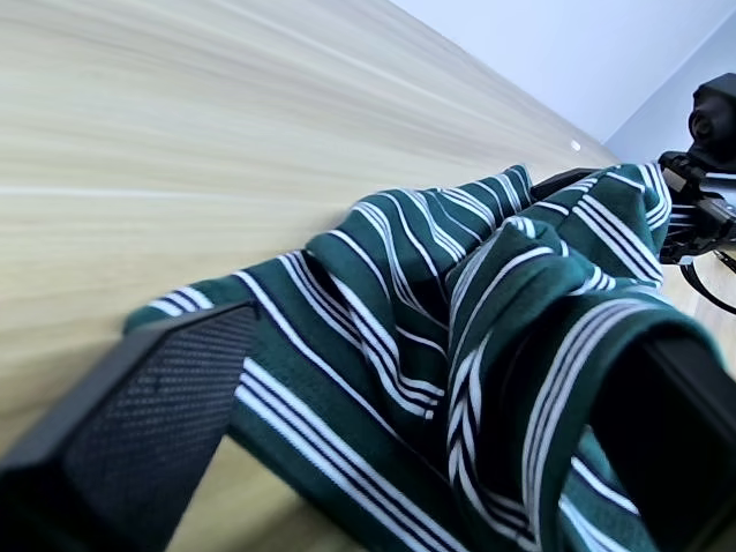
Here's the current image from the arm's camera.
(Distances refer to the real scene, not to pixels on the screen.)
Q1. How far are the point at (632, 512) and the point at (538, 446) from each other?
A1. About 6 centimetres.

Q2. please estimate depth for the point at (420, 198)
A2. 17 centimetres from the camera.

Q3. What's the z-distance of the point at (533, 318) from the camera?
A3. That's 8 centimetres.

